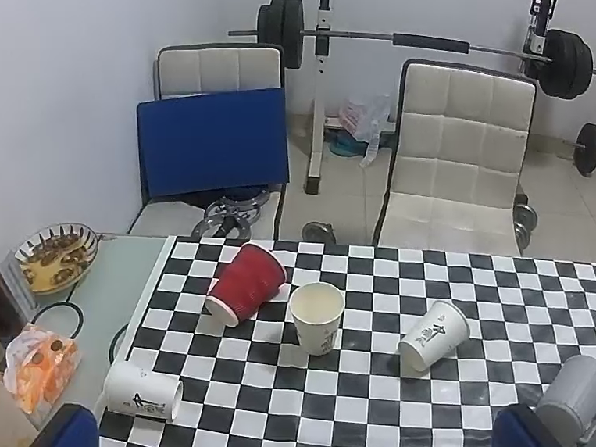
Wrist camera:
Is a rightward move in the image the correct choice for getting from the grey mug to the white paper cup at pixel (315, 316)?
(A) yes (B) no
(B)
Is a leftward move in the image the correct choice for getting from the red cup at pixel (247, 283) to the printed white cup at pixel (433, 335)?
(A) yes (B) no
(B)
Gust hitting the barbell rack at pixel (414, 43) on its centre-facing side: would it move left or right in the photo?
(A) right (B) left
(A)
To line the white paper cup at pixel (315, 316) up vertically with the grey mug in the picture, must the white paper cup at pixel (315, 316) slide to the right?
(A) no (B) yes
(B)
